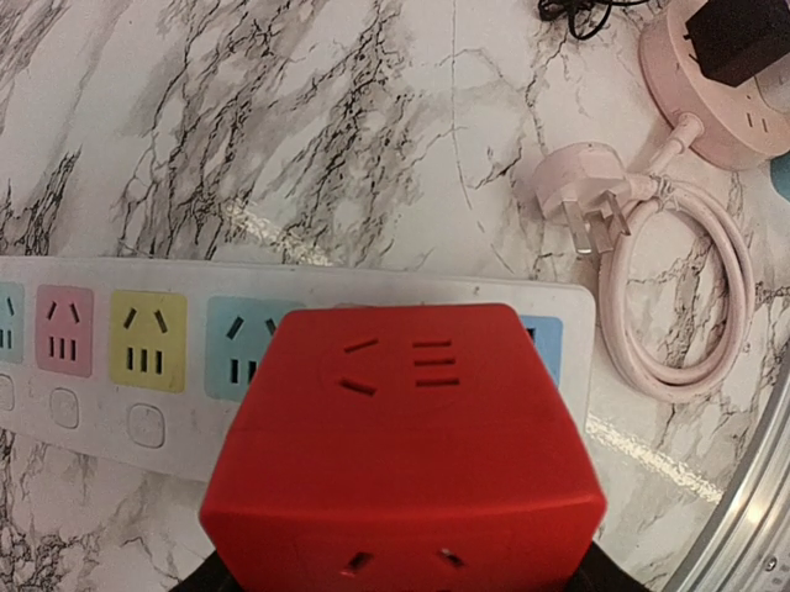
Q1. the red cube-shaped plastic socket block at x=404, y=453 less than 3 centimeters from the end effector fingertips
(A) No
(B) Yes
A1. A

